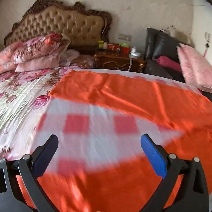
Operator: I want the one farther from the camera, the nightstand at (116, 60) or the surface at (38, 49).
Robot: nightstand at (116, 60)
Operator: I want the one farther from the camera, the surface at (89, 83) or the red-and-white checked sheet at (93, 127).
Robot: surface at (89, 83)
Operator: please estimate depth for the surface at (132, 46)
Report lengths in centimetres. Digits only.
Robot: 123.3
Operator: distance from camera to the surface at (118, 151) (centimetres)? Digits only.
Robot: 18.3
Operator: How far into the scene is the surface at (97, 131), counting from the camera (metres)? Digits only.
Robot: 0.212
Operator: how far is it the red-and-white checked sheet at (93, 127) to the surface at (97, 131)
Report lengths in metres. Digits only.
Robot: 0.014
